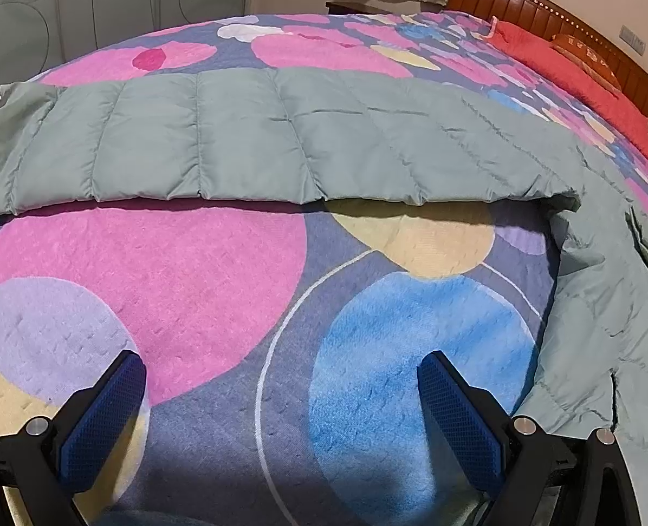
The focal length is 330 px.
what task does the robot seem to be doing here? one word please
folding

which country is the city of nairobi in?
kenya

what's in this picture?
two black and blue gripper fingers are over a bed with a colourful circle-patterned cover, where a pale grey-green quilted garment is spread out.

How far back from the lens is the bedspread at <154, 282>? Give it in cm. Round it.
11 centimetres.

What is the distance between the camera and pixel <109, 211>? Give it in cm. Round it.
13 centimetres.

